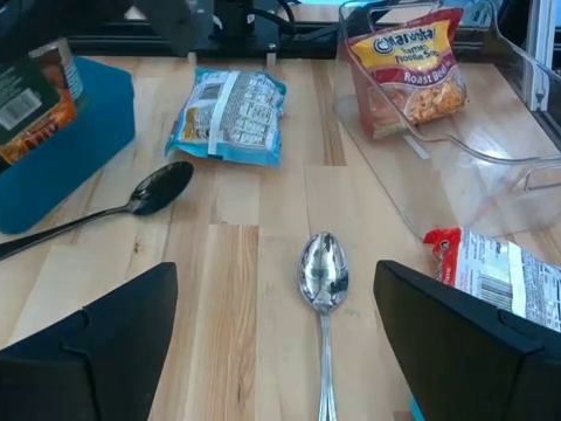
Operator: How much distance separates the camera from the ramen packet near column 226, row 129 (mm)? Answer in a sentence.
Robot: It's about 367 mm away.
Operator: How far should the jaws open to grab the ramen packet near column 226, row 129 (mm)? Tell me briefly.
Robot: Approximately 100 mm.
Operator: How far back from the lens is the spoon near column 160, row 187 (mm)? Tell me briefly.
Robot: About 332 mm from the camera.
